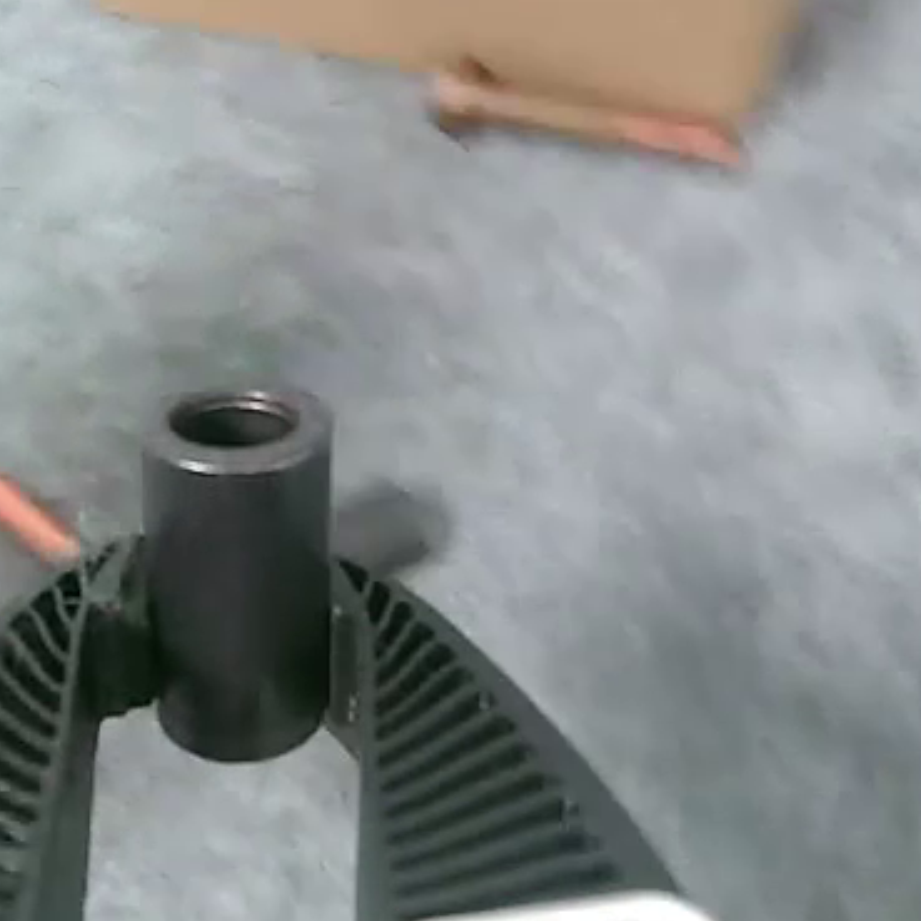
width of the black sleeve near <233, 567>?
Something like 1.8 centimetres.
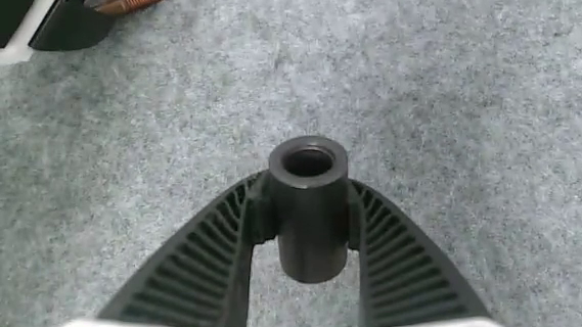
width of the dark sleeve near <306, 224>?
Something like 2.0 centimetres.
